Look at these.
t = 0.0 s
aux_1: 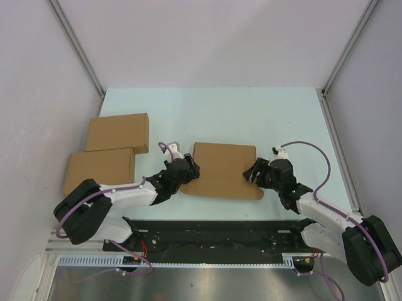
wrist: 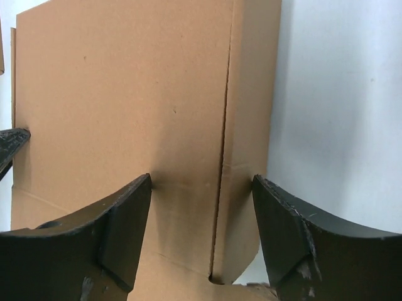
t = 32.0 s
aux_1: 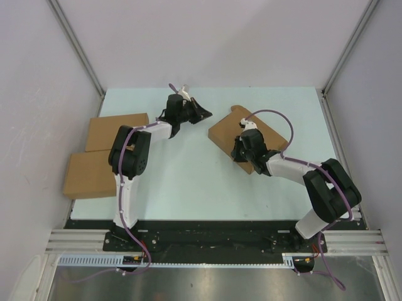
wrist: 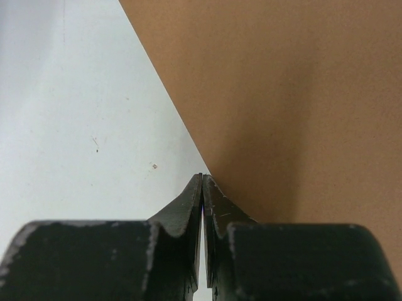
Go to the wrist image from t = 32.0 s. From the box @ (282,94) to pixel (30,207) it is 29.2 cm.
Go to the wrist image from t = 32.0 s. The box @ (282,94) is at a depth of 13.9 cm.
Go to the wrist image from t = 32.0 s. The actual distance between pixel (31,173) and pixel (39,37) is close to 14.8 cm.
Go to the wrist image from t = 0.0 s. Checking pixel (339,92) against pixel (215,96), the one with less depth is pixel (215,96).
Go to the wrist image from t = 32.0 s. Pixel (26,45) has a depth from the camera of 26.5 cm.
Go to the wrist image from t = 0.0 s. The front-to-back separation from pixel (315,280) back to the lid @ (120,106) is 9.8 cm.
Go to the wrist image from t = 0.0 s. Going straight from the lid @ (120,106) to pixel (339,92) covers 14.4 cm.
